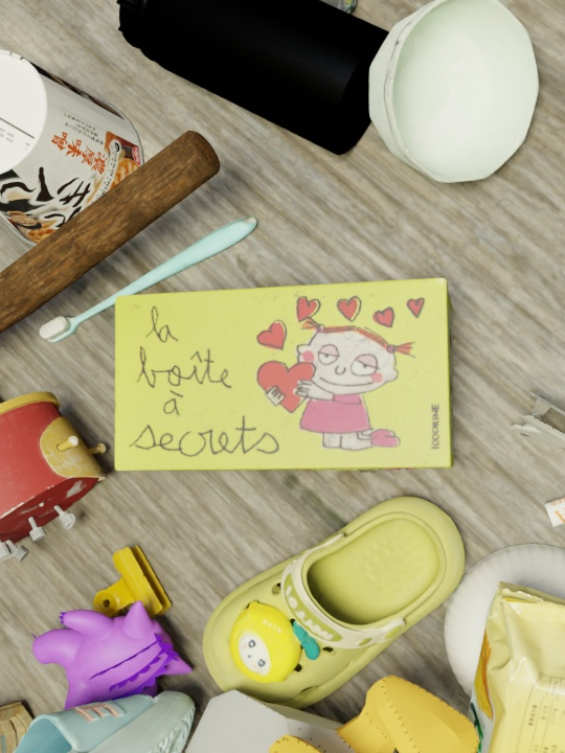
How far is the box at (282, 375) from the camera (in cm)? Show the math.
Opposite edges: (113, 377), (450, 373)
True size across the view ~ 22.4 cm
Size in the image = sqrt((450 - 113)**2 + (377 - 373)**2) = 337 px
Focal length ~ 960 px
Distance from the camera = focal length * true size / size in the image = 960 * 22.4 / 337 = 63.8 cm
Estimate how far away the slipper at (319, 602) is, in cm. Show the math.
Opposite edges: (218, 687), (457, 526)
True size across the view ~ 18.4 cm
Size in the image = sqrt((457 - 218)**2 + (687 - 526)**2) = 288 px
Distance from the camera = focal length * true size / size in the image = 960 * 18.4 / 288 = 61.3 cm
